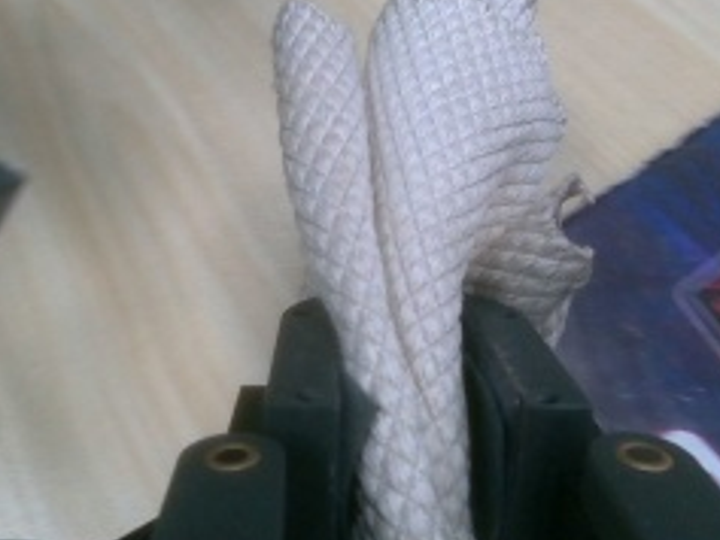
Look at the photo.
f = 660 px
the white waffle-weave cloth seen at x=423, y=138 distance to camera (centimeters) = 8.7
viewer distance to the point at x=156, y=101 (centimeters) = 16.0
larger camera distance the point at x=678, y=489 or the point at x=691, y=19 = point at x=691, y=19
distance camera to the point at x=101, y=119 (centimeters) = 15.8
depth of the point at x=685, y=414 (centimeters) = 10.9
